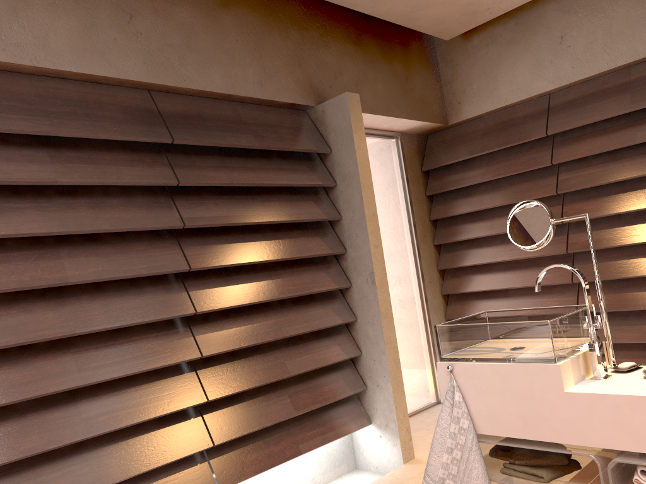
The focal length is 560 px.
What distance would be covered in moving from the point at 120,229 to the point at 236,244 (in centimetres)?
59

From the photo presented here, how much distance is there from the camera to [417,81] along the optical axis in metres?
3.95

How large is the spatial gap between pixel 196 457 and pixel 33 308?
3.05 ft

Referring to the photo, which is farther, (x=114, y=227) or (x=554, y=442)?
(x=114, y=227)

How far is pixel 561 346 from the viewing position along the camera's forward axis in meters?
1.65

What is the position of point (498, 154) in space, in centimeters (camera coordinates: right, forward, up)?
(122, 389, 61)

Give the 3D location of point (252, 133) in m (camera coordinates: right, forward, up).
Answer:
(-0.35, 2.81, 0.54)

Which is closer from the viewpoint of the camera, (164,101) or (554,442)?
(554,442)

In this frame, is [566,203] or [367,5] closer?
[367,5]

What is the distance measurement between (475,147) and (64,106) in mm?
2722

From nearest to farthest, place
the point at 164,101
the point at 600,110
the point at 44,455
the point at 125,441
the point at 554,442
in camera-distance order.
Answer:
the point at 554,442, the point at 44,455, the point at 125,441, the point at 164,101, the point at 600,110

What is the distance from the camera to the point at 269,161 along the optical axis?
291 centimetres

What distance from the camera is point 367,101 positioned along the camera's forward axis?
354 centimetres

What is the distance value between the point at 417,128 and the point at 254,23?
1.57 meters

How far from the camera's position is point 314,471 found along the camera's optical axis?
116 inches

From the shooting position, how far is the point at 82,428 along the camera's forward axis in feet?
6.69

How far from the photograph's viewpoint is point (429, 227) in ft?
13.9

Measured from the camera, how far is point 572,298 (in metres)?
3.54

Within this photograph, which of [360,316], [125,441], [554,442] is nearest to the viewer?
[554,442]

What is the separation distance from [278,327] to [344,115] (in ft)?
3.95

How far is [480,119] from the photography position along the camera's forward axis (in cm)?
404

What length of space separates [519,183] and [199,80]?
7.34 ft

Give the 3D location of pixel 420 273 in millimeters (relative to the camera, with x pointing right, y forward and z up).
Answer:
(710, 4077, -228)
